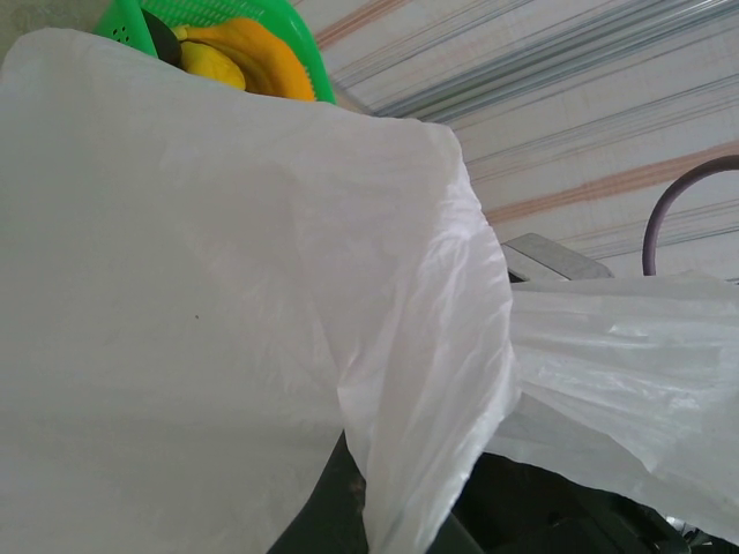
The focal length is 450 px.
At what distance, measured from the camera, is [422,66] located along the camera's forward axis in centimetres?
80.5

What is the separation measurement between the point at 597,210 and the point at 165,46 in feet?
2.33

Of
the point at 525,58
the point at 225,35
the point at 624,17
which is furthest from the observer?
the point at 525,58

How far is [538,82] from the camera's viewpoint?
0.83 m

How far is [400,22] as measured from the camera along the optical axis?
68.3cm

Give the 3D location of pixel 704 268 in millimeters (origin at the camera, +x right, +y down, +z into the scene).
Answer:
(540, -9, 707)

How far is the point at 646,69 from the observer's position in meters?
0.75

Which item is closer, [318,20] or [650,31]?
[318,20]

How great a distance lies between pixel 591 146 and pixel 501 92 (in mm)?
197

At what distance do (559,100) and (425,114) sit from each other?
0.834 ft

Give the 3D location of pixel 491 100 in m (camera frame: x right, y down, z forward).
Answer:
(0.246, -0.336, 0.870)

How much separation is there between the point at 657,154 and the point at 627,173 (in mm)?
52

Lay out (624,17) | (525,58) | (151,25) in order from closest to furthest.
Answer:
(151,25), (624,17), (525,58)

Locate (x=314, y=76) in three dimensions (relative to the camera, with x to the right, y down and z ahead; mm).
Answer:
(-58, -228, 519)

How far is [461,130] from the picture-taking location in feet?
2.95

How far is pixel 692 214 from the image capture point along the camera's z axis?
0.72 meters

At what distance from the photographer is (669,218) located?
730 mm

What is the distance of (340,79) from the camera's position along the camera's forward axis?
798 mm

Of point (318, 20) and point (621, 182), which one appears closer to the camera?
point (318, 20)

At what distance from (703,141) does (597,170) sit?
15.5cm

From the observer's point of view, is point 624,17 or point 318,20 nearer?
point 318,20

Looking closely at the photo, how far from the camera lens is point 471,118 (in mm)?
888

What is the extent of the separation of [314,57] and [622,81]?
0.57 metres
